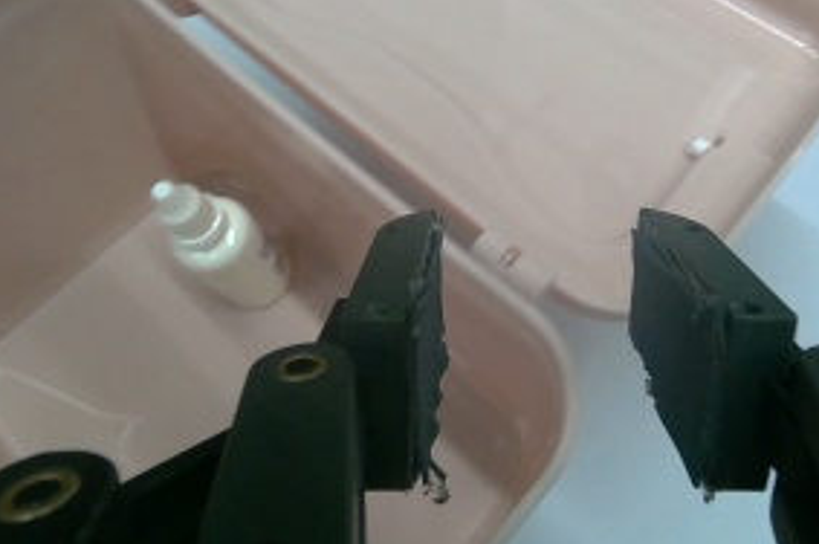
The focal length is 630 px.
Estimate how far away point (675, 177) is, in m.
0.195
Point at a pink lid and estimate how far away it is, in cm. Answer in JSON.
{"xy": [583, 59], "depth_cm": 21.9}
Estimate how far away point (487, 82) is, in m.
0.212
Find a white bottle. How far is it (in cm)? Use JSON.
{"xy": [218, 247], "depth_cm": 22.6}
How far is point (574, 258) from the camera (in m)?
0.172
